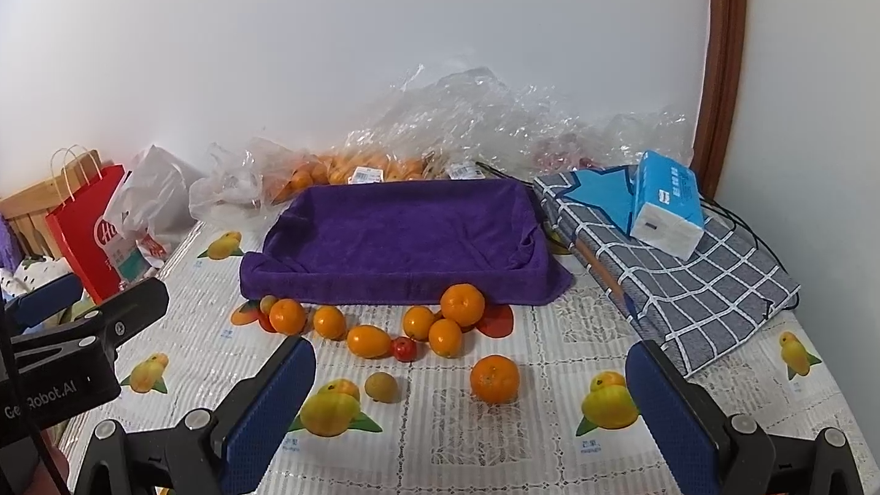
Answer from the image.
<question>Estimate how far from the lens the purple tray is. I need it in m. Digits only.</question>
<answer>0.501</answer>
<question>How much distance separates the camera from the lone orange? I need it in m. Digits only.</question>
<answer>0.294</answer>
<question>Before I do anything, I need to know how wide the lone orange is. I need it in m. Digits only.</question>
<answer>0.042</answer>
